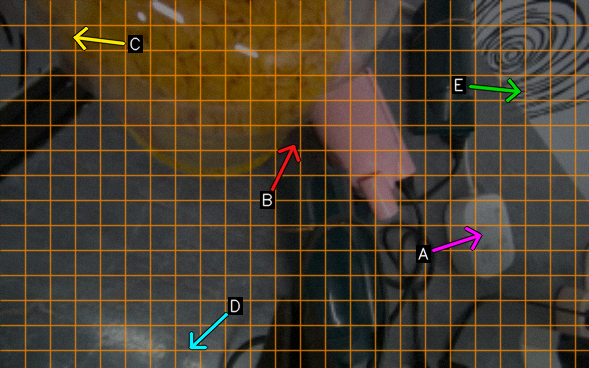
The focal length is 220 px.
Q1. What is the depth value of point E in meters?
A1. 0.427 m.

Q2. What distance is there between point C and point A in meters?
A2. 0.392 m.

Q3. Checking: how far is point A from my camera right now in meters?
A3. 0.277 m.

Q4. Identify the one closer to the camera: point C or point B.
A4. Point C.

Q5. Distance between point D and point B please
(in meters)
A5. 0.187 m.

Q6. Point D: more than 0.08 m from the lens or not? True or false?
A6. True.

